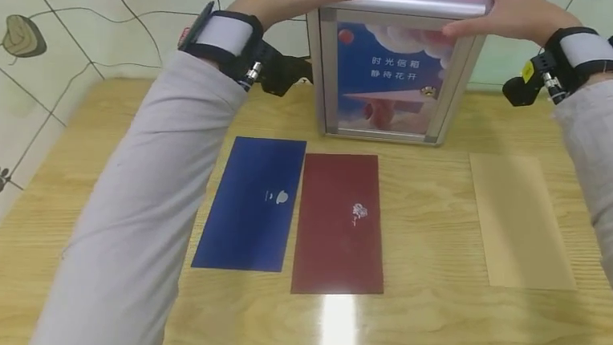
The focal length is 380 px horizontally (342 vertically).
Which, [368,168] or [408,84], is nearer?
[408,84]

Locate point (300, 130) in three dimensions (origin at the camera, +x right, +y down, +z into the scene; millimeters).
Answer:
(-8, -73, 602)

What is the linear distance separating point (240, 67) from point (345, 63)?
6.86 inches

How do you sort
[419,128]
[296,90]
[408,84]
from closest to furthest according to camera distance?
[408,84] < [419,128] < [296,90]

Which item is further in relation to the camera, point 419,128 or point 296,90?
point 296,90

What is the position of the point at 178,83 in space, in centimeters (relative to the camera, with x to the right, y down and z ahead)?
(-8.9, -7.1, 28.3)

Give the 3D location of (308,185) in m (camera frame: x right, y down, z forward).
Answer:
(0.004, 0.021, 0.548)

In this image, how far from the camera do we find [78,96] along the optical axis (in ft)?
2.12

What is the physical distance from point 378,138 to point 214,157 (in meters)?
0.33

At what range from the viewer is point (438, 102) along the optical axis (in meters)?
0.48

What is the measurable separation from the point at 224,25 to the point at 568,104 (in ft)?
0.94

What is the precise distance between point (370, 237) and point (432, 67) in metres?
0.25

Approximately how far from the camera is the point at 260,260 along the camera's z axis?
1.629 feet

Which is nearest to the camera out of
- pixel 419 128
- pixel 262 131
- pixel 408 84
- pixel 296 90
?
pixel 408 84

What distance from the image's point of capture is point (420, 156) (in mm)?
564

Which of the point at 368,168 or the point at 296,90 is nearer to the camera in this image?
the point at 368,168

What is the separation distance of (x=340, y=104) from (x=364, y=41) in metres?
0.12

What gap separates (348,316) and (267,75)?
30.9 centimetres

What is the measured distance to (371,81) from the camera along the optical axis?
18.42 inches

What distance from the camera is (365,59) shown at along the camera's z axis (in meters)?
0.44

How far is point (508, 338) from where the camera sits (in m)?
0.41

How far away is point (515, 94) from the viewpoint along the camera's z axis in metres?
0.34

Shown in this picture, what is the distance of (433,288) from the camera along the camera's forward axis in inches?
17.83
